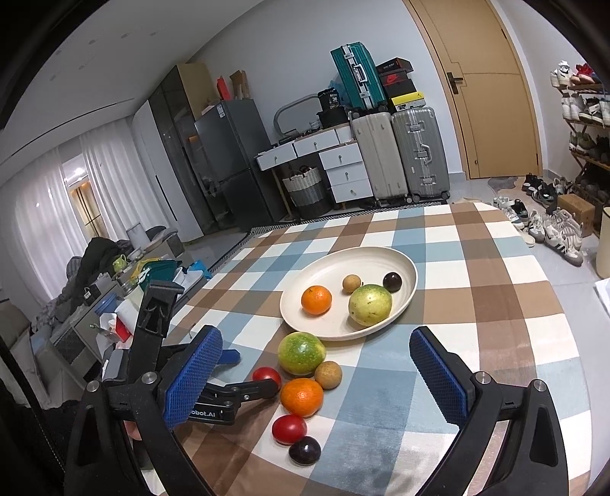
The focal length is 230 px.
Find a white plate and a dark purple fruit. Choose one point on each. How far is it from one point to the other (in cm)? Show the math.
White plate: at (369, 262), depth ~ 39.8 cm
Dark purple fruit: at (305, 451), depth ~ 15.0 cm
Difference across the image ~ 18.9 cm
Depth difference = 39.8 - 15.0 = 24.8 cm
Distance = sqrt(difference across the image**2 + depth difference**2) = sqrt(18.9**2 + 24.8**2) = 31.2 cm
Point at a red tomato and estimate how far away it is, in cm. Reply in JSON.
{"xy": [289, 429], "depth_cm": 17.0}
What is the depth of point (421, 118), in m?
1.382
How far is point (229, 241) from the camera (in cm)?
271.1
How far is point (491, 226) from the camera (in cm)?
36.4
